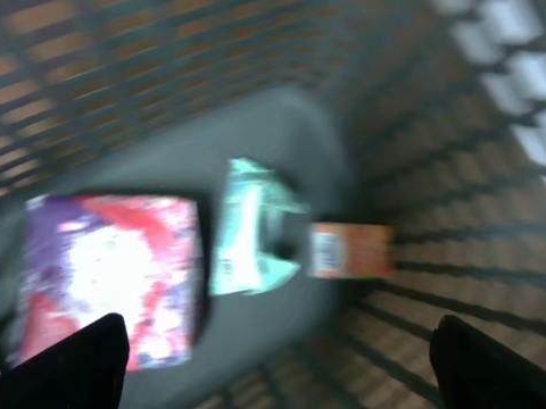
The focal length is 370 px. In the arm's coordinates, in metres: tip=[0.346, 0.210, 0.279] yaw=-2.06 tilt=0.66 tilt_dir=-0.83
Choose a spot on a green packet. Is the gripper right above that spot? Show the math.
Green packet: pixel (250, 270)
Where the gripper would land: (206, 283)
Error right in the image ≈ 0.034 m
Error up in the image ≈ 0.013 m
Image right, in the arm's axes = (cos(yaw), sin(yaw)) = (cos(-2.06), sin(-2.06)) = (-0.470, -0.883)
Image up, in the arm's axes = (-sin(yaw), cos(yaw)) = (0.883, -0.470)
Move = error right × image right + error up × image up = 0.034 × (-0.470, -0.883) + 0.013 × (0.883, -0.470) = (-0.005, -0.036) m
Goal = tip + move = (0.346, 0.210) + (-0.005, -0.036) = (0.341, 0.174) m
Length of the move = √((-0.005)² + (-0.036)²) = 0.036 m
Lined up (within 0.02 m)? 0.036 ≥ 0.02, so no
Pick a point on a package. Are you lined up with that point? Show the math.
Package: pixel (112, 244)
Where the gripper would land: (206, 283)
Error right in the image ≈ -0.076 m
Error up in the image ≈ 0.031 m
Image right, in the arm's axes = (cos(yaw), sin(yaw)) = (cos(-2.06), sin(-2.06)) = (-0.470, -0.883)
Image up, in the arm's axes = (-sin(yaw), cos(yaw)) = (0.883, -0.470)
Move = error right × image right + error up × image up = -0.076 × (-0.470, -0.883) + 0.031 × (0.883, -0.470) = (0.063, 0.053) m
Goal = tip + move = (0.346, 0.210) + (0.063, 0.053) = (0.409, 0.263) m
Length of the move = √(0.063² + 0.053²) = 0.082 m
Lined up (within 0.02 m)? 0.082 ≥ 0.02, so no
